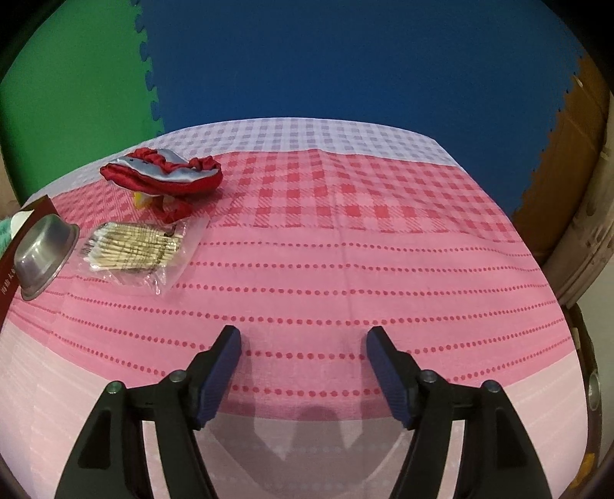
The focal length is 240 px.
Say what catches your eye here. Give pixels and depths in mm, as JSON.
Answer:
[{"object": "table", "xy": [345, 246], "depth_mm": 170}]

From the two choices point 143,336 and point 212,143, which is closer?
point 143,336

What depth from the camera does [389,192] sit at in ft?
0.718

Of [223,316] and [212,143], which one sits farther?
[212,143]

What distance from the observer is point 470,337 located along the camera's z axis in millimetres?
119

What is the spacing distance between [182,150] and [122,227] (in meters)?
0.220

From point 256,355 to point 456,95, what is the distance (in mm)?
549

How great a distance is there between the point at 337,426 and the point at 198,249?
0.150 metres

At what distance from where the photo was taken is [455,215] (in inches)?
8.00

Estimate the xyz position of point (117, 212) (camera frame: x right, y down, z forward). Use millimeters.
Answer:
(-215, -59, 209)

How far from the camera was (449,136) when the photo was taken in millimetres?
382

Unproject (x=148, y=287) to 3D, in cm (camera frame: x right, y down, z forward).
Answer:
(-11.1, 1.7, 14.4)

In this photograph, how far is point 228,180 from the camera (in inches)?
9.37

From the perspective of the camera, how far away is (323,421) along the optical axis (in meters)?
0.094

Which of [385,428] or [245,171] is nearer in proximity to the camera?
[385,428]

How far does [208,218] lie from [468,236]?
0.233 metres

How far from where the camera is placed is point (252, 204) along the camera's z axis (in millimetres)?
204

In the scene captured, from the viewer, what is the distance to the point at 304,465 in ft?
0.261
